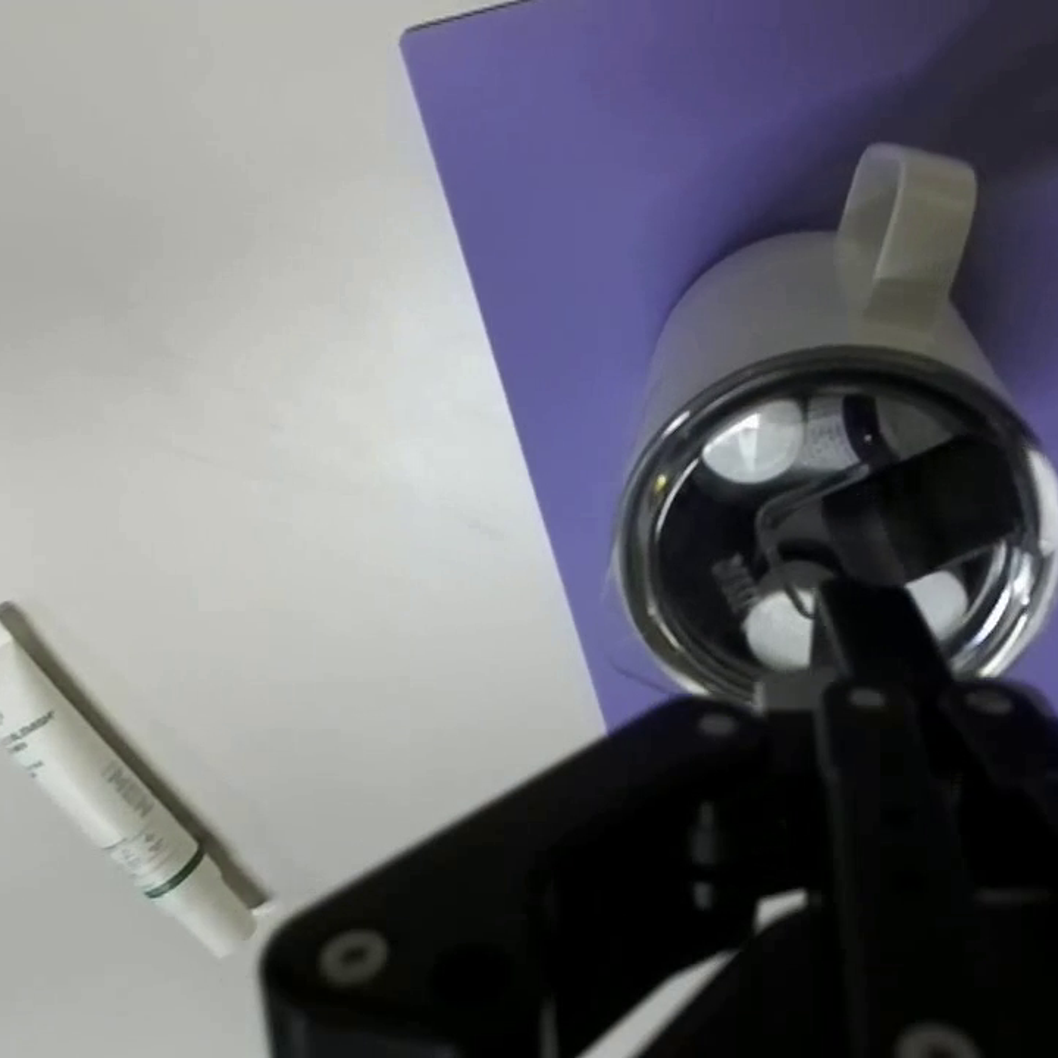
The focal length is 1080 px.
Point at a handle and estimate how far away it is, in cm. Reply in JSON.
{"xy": [907, 222], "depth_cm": 19.1}
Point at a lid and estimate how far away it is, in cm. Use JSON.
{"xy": [848, 465], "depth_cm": 20.9}
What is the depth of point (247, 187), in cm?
27.6
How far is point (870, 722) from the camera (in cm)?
12.3
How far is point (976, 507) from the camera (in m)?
0.201
